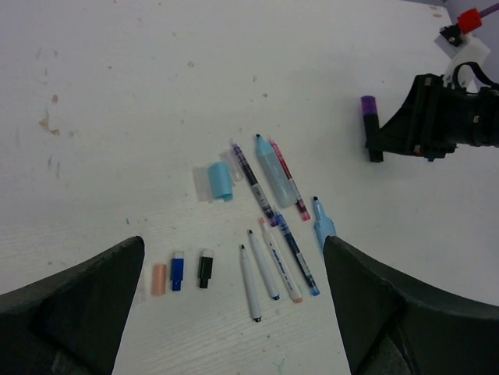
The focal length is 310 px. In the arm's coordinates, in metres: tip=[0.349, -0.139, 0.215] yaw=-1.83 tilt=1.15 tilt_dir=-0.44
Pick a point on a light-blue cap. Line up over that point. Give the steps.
Light-blue cap: at (221, 181)
Going straight down, the gripper lands at: (178, 258)
Offset right in the image ≈ 0.042 m
Offset up in the image ≈ 0.088 m
Image right, in the arm's axes = (cos(yaw), sin(yaw)) = (cos(-1.83), sin(-1.83)) = (-0.256, -0.967)
Image up, in the arm's axes = (-sin(yaw), cos(yaw)) = (0.967, -0.256)
Move = offset right × image right + offset up × image up = 0.042 × (-0.256, -0.967) + 0.088 × (0.967, -0.256) = (0.074, -0.063) m
Target = tip + move = (0.349, -0.139) + (0.074, -0.063) = (0.423, -0.202) m
Length of the move = √(0.074² + (-0.063)²) = 0.097 m
Lined up before the move (within 0.02 m)? 0.097 ≥ 0.02, so no
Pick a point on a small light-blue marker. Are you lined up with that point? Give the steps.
Small light-blue marker: at (324, 228)
Going straight down, the gripper lands at: (178, 258)
Offset right in the image ≈ 0.187 m
Offset up in the image ≈ 0.042 m
Image right, in the arm's axes = (cos(yaw), sin(yaw)) = (cos(-1.83), sin(-1.83)) = (-0.256, -0.967)
Image up, in the arm's axes = (-sin(yaw), cos(yaw)) = (0.967, -0.256)
Move = offset right × image right + offset up × image up = 0.187 × (-0.256, -0.967) + 0.042 × (0.967, -0.256) = (-0.007, -0.192) m
Target = tip + move = (0.349, -0.139) + (-0.007, -0.192) = (0.342, -0.331) m
Length of the move = √((-0.007)² + (-0.192)²) = 0.192 m
Lined up (within 0.02 m)? 0.192 ≥ 0.02, so no
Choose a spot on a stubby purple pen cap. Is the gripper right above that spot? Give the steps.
Stubby purple pen cap: at (368, 101)
Going straight down, the gripper lands at: (178, 258)
Offset right in the image ≈ 0.279 m
Offset up in the image ≈ 0.248 m
Image right, in the arm's axes = (cos(yaw), sin(yaw)) = (cos(-1.83), sin(-1.83)) = (-0.256, -0.967)
Image up, in the arm's axes = (-sin(yaw), cos(yaw)) = (0.967, -0.256)
Move = offset right × image right + offset up × image up = 0.279 × (-0.256, -0.967) + 0.248 × (0.967, -0.256) = (0.168, -0.333) m
Target = tip + move = (0.349, -0.139) + (0.168, -0.333) = (0.517, -0.472) m
Length of the move = √(0.168² + (-0.333)²) = 0.373 m
Lined up (within 0.02 m)? 0.373 ≥ 0.02, so no
